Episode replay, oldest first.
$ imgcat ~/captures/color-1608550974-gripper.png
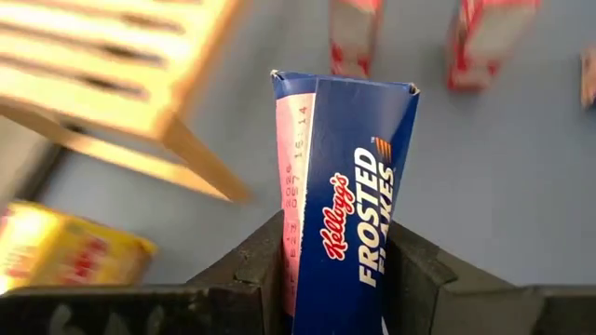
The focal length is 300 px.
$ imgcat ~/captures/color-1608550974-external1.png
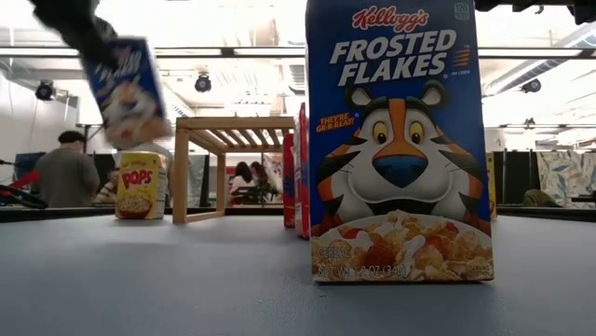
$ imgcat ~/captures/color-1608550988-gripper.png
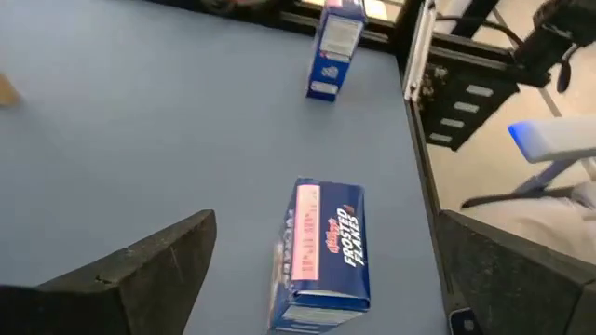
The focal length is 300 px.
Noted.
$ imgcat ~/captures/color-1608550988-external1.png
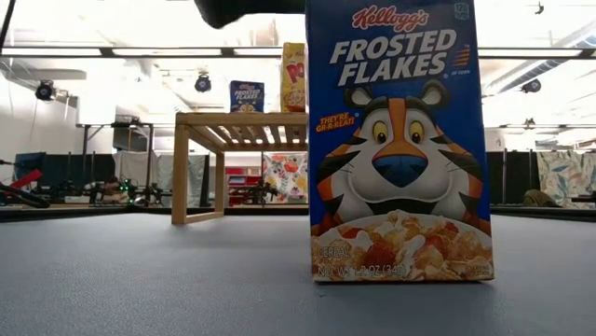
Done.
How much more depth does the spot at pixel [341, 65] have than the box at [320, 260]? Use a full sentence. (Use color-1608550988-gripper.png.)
The spot at pixel [341, 65] sits deeper in the scene than the box at [320, 260], by 20.9 cm.

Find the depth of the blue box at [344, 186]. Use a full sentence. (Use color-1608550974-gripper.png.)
Looking through the camera, the blue box at [344, 186] is about 7.4 cm away.

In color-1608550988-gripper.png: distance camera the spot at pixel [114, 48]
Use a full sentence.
Relative to the camera, the spot at pixel [114, 48] sits at a depth of 38.7 cm.

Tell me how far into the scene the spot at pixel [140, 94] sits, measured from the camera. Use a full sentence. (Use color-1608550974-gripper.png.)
The spot at pixel [140, 94] lies at roughly 18.9 cm from the camera.

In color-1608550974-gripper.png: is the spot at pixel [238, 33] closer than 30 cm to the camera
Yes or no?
No

